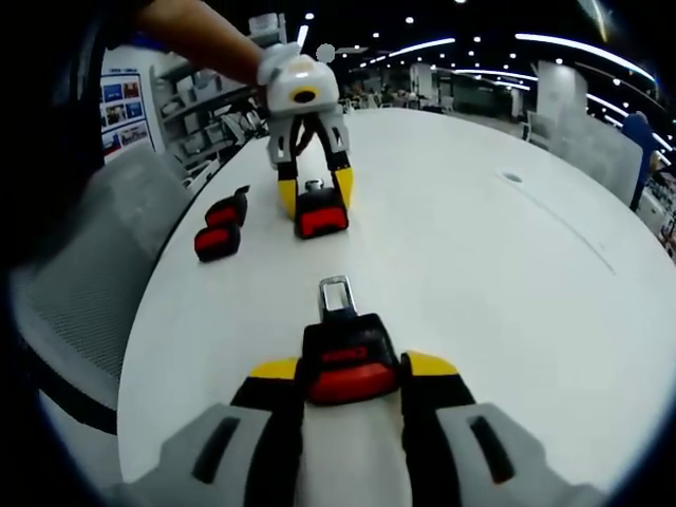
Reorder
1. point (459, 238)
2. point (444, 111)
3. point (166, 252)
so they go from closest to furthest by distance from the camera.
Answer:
point (459, 238), point (166, 252), point (444, 111)

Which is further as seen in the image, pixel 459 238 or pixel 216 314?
pixel 459 238

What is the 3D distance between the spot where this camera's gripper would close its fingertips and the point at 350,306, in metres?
0.039

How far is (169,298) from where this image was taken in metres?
0.181

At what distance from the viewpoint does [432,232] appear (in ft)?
0.696

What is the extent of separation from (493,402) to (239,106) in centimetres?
275.9

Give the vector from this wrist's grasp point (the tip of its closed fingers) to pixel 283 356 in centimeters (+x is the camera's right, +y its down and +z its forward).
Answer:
(-4.4, 0.1, 0.8)

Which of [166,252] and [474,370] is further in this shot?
[166,252]

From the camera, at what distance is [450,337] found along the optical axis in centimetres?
13.0

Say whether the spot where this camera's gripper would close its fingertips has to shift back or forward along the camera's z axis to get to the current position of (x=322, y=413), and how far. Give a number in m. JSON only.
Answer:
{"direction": "back", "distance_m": 0.022}

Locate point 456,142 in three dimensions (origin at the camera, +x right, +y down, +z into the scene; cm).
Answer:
(31.4, -33.4, 51.0)

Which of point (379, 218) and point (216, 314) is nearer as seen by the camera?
point (216, 314)

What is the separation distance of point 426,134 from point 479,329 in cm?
65.1

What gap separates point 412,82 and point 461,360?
6.452m

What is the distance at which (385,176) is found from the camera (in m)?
0.331

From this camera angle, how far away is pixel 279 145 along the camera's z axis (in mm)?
225

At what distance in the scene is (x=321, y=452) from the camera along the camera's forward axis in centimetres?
8.6

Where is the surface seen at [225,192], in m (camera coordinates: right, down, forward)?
(-0.234, -0.133, 0.379)

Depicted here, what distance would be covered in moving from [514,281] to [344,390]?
0.538 ft

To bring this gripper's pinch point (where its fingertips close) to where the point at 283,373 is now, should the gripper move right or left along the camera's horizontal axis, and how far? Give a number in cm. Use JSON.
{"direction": "left", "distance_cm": 3.0}

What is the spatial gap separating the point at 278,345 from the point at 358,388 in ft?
0.220

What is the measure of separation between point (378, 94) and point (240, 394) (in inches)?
242.33

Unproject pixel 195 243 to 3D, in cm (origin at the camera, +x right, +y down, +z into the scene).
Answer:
(-16.1, -1.9, 20.3)

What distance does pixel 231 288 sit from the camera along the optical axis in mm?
184

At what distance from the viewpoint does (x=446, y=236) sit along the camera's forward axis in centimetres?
20.7

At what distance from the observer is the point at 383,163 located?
0.382m

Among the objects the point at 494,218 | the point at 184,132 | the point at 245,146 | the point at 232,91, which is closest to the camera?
the point at 494,218
